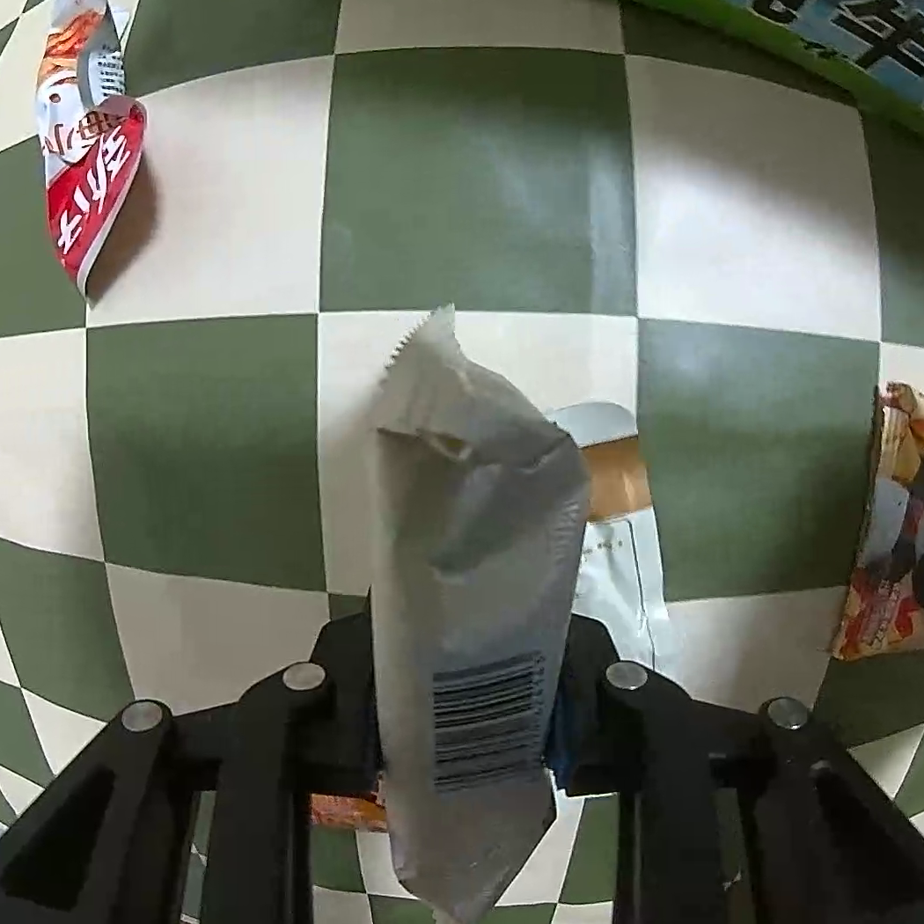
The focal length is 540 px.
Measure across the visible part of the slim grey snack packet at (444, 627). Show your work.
True size ≈ 2.6 cm
Edge pixels: (372, 629), (569, 625)
Size in pixels = √((569 − 372)² + (629 − 625)²) = 197 px
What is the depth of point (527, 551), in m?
0.063
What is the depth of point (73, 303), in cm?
12.5
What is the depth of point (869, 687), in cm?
12.4
